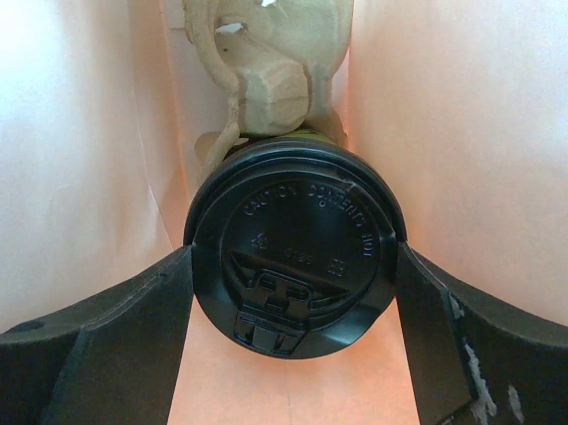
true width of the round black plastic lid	3.0in
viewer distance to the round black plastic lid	5.4in
